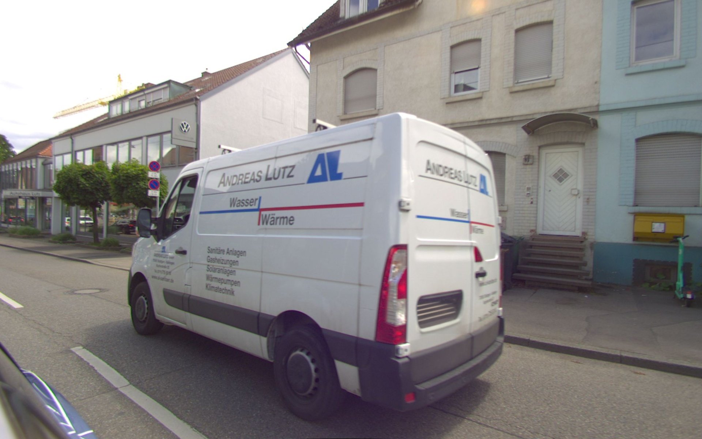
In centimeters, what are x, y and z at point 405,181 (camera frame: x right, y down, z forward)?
(38, -23, 230)

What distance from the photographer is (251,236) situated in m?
3.27

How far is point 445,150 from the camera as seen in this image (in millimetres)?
2163

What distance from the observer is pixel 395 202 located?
7.55ft

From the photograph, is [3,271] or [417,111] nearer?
[417,111]

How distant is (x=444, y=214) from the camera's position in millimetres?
2074

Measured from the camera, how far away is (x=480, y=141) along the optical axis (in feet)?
6.65

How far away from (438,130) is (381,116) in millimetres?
473

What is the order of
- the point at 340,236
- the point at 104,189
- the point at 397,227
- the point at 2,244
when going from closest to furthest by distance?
the point at 397,227 → the point at 340,236 → the point at 104,189 → the point at 2,244

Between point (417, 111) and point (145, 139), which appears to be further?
point (145, 139)

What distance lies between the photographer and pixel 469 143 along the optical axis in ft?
6.79

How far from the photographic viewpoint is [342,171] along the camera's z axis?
8.79 ft

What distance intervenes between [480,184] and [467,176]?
0.08m

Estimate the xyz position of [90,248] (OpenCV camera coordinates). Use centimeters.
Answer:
(-1226, 141, 1756)

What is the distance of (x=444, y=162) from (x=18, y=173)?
46.6 m

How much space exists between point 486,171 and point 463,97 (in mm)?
483

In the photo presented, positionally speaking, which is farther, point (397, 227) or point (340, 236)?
point (340, 236)

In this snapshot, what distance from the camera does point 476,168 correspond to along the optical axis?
2007 millimetres

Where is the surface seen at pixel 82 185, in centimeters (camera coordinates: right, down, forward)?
(-1250, -152, 1734)

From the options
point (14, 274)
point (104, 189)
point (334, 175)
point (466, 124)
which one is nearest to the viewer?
point (466, 124)

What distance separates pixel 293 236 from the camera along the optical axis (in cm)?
285

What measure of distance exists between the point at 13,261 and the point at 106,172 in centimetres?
651

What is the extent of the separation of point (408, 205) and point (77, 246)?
21.1 meters
